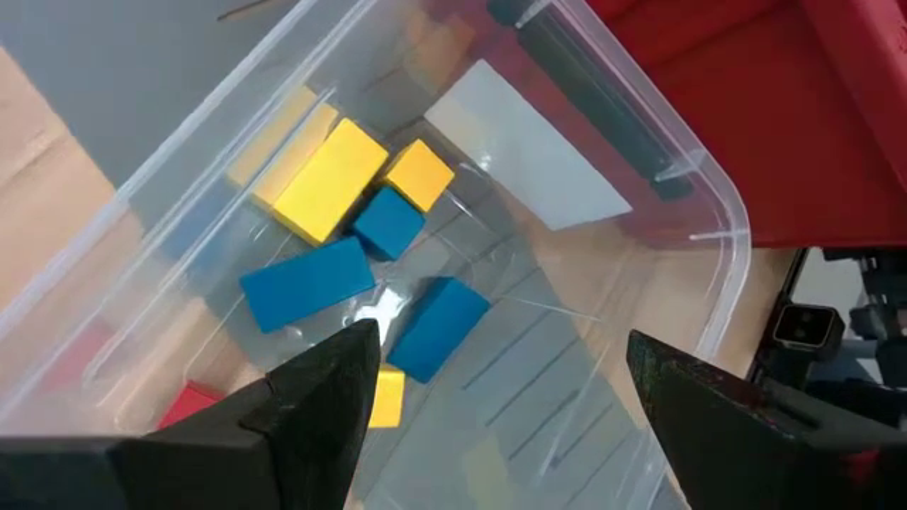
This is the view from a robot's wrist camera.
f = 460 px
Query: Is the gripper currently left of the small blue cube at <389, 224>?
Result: No
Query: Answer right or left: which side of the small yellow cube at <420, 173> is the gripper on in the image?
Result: Right
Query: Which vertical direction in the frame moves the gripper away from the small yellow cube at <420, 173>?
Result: Down
